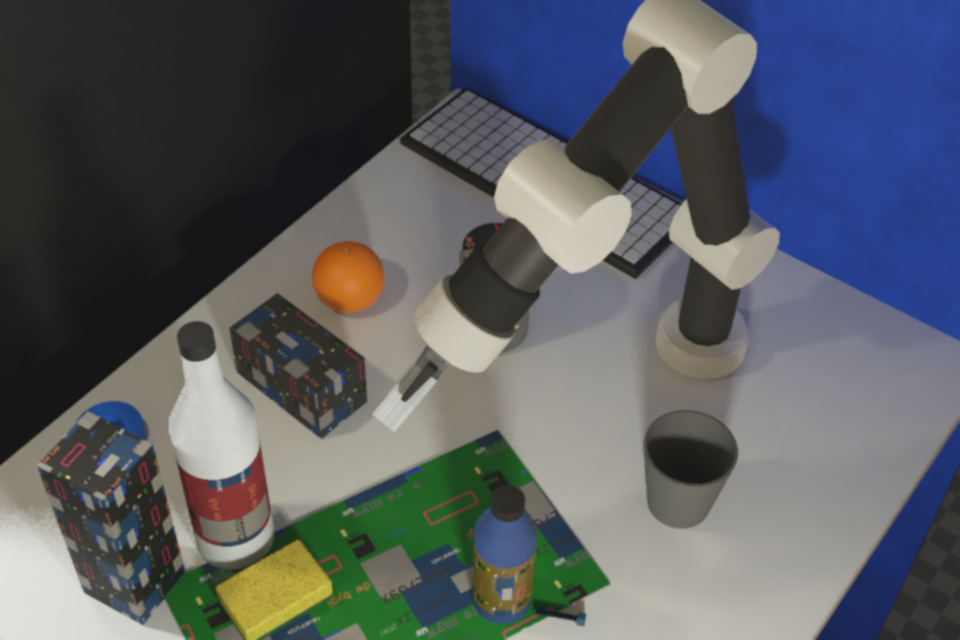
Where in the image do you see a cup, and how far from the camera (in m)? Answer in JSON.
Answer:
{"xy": [686, 460], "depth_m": 1.418}

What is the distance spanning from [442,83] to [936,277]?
1.864m

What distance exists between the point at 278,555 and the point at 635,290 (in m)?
0.526

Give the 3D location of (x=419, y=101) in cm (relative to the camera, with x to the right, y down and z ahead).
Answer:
(-13.7, -49.4, 318.9)

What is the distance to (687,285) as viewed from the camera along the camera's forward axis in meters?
1.472

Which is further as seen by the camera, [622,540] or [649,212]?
[649,212]

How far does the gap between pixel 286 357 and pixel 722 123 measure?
0.504 meters

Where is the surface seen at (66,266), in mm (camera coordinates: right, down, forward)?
(-444, -57, 1514)

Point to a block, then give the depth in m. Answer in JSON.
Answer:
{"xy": [393, 402], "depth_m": 1.194}

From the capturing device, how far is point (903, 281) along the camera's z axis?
156.5 cm

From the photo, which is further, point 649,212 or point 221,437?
point 649,212

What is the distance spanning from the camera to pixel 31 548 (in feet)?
4.481

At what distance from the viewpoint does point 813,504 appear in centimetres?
141.9

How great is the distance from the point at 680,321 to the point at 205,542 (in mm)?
550

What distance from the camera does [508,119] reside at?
5.831 feet

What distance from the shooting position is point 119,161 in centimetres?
150.3

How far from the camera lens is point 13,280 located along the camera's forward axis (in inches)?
57.29

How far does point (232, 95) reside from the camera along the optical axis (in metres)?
1.610

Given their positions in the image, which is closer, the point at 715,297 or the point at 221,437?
the point at 221,437
